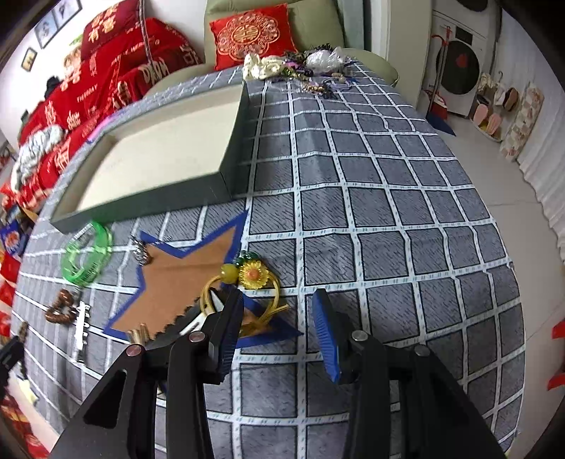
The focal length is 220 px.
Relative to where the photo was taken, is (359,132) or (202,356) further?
(359,132)

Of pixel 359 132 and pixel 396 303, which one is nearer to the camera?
pixel 396 303

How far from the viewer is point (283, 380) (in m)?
0.108

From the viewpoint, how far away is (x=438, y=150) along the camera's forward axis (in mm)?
184

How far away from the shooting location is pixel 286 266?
0.472ft

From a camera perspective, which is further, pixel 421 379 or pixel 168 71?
pixel 168 71

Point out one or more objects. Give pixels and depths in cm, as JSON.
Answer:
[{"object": "black toothed clip", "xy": [177, 328], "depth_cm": 13.1}, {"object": "shallow grey box", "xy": [226, 166], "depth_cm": 16.1}, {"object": "sunflower charm", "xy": [253, 274], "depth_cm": 13.9}]

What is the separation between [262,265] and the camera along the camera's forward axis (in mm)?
144

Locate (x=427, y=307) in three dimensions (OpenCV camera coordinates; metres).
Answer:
(0.100, 0.044, 0.114)

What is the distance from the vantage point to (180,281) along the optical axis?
5.85 inches

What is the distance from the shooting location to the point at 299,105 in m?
0.245

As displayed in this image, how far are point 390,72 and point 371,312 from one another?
0.758m

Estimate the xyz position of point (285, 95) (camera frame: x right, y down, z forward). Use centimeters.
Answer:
(1.3, -21.3, 26.7)

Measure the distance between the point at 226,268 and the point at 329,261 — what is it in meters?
0.068

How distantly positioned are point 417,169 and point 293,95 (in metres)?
0.205

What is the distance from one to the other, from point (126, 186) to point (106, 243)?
0.259 feet

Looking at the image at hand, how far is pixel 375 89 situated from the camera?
0.891 ft

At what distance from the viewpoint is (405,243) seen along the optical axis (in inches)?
5.46
